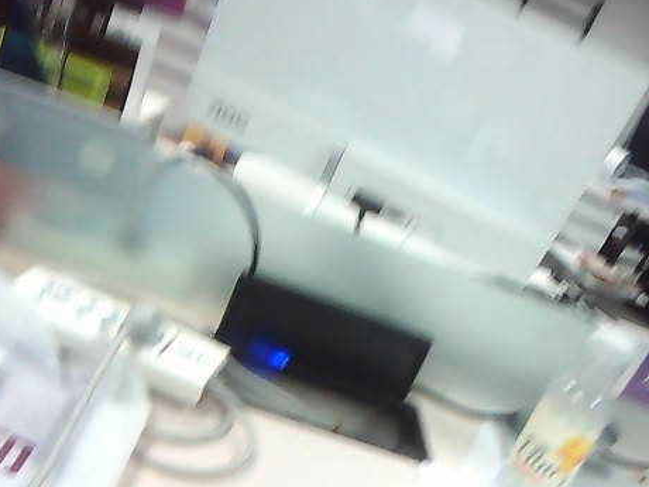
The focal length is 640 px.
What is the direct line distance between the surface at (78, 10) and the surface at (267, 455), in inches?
24.7

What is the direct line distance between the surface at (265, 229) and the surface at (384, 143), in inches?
9.3

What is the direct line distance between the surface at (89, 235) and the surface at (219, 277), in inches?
5.8

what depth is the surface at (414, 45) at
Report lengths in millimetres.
823

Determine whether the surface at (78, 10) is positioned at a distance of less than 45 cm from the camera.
Nope.

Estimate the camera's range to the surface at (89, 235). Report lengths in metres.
0.729

